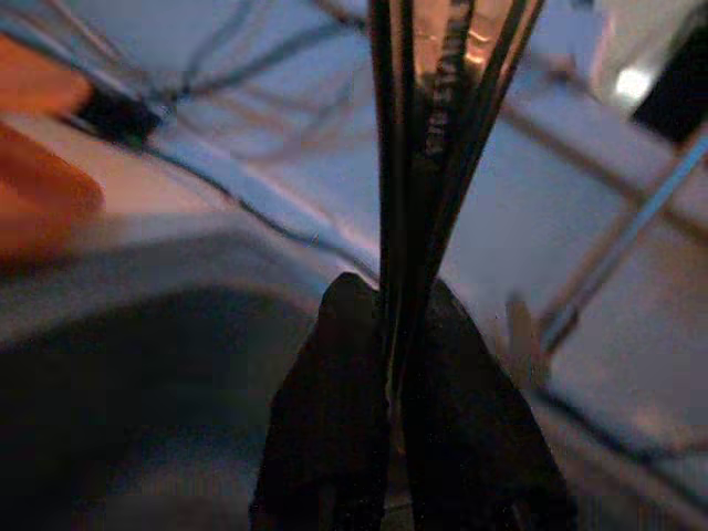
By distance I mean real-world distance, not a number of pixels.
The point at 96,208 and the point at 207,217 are 129 millimeters apart.
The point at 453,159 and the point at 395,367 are 35 millimeters apart.
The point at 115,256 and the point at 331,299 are 188 millimeters apart.
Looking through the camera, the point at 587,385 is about 397 millimeters away.
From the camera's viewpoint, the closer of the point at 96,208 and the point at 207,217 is the point at 96,208.
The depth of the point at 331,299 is 81 millimeters.
